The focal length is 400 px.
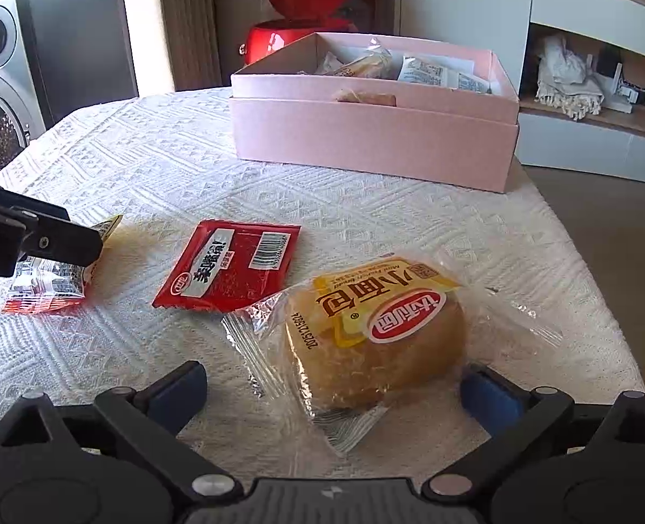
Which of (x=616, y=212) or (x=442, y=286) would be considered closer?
(x=442, y=286)

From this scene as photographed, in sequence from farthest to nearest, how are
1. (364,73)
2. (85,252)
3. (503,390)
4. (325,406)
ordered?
(364,73) → (85,252) → (325,406) → (503,390)

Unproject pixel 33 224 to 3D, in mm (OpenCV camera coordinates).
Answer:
(-134, -18, 152)

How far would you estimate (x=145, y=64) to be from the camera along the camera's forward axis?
67.9 centimetres

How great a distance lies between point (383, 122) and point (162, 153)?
19.0cm

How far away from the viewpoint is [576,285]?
182 mm

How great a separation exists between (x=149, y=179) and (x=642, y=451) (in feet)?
1.049

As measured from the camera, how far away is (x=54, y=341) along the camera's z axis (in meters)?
0.167

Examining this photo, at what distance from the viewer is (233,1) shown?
0.919m

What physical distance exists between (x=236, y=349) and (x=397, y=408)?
0.071 m

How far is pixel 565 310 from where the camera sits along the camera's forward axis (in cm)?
17.2

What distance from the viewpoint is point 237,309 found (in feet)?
0.576

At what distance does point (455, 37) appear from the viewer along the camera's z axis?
1.096 m

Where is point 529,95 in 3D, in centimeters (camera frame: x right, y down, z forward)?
(75.9, -61.9, 126.2)

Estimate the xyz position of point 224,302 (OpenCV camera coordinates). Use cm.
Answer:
(-4.4, 1.8, 17.8)

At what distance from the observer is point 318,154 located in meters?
0.276

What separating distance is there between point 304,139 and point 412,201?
0.086m

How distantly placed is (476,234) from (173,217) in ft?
0.603

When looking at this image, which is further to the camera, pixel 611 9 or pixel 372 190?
pixel 611 9

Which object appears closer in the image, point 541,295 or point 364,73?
point 541,295

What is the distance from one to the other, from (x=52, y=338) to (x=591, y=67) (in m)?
1.924

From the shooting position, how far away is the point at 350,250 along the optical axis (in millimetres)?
212

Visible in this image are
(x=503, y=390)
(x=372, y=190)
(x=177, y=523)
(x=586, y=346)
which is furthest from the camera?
(x=372, y=190)
